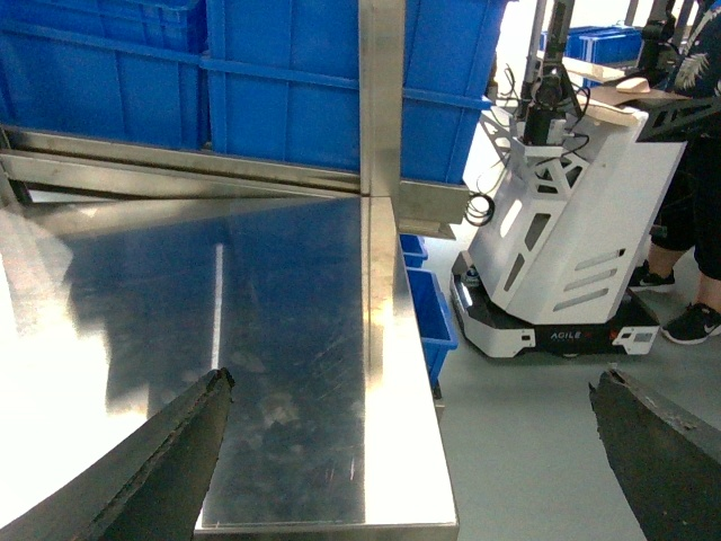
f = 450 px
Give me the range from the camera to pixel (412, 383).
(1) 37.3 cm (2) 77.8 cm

1

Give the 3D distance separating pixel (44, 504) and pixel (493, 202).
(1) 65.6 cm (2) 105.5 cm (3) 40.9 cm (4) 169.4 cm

4

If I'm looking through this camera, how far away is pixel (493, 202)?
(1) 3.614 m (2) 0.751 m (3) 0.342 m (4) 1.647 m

4

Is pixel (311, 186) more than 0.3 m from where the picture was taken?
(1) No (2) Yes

2

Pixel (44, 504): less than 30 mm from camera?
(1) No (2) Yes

1

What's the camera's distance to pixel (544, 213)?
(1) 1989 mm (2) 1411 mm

2

